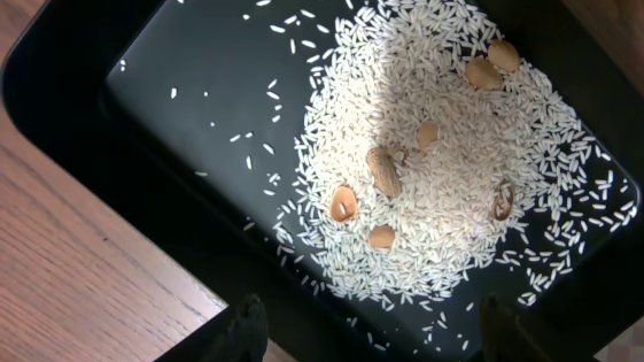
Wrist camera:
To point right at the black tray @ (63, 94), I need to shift 13.9 cm to the left and 3.4 cm up.
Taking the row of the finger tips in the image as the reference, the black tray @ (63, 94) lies above it.
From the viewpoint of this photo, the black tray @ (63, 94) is 16.8 cm away.
